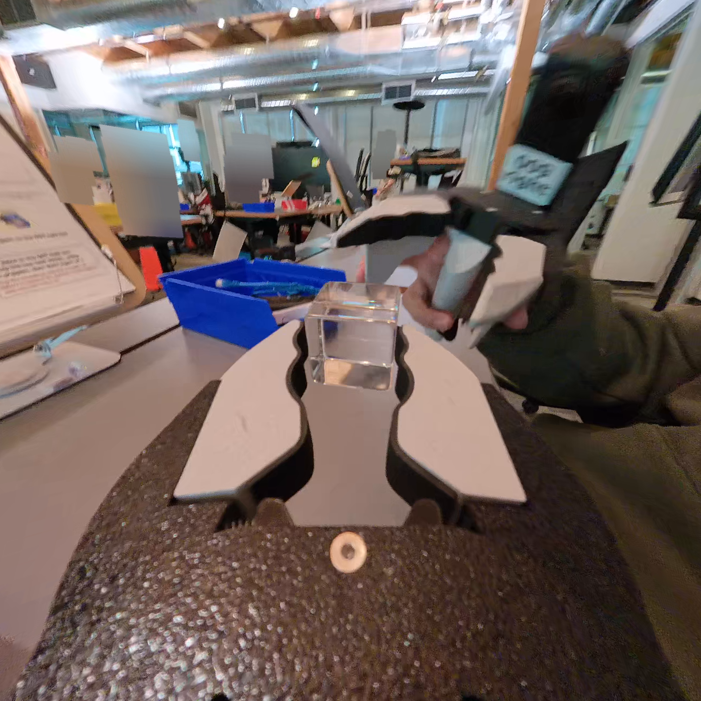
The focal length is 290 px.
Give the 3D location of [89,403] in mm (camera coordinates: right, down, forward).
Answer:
(-336, 68, 380)

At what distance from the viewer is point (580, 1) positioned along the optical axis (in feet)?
8.806

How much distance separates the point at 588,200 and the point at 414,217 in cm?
110.0

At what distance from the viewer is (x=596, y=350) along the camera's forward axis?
10.91 inches

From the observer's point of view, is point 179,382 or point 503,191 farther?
point 179,382

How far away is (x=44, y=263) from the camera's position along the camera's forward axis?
37.1 centimetres

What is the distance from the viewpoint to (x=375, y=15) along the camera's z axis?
4.503 meters

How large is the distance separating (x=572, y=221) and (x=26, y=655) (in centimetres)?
134.2

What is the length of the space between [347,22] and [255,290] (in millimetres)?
6258

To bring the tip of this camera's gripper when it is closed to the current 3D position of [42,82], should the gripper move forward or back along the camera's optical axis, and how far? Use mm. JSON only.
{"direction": "forward", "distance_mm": 4723}

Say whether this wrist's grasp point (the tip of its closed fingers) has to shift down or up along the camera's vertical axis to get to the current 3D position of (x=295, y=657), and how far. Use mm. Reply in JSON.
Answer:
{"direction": "down", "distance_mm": 51}

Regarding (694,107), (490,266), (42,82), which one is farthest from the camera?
(42,82)

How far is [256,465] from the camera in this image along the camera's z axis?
67mm

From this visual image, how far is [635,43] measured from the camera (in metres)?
3.287

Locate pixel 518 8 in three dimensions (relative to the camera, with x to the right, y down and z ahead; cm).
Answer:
(193.7, -393.5, 338.9)

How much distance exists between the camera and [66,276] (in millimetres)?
385

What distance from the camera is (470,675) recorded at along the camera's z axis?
0.037 meters

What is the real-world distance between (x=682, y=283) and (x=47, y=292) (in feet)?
14.281

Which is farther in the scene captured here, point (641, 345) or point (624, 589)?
point (641, 345)

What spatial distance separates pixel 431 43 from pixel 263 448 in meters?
6.213

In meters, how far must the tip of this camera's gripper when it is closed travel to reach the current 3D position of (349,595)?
0.110

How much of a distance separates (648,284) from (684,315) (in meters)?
4.464

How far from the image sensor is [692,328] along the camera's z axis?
0.910ft

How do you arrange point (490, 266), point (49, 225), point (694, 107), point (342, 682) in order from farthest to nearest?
point (694, 107) > point (49, 225) > point (490, 266) > point (342, 682)

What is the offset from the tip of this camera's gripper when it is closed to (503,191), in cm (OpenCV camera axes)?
(11.7, -11.1, 8.1)

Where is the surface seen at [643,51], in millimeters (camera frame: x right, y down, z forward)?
(3207, -3275, 3224)

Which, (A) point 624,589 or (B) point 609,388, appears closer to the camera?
(A) point 624,589
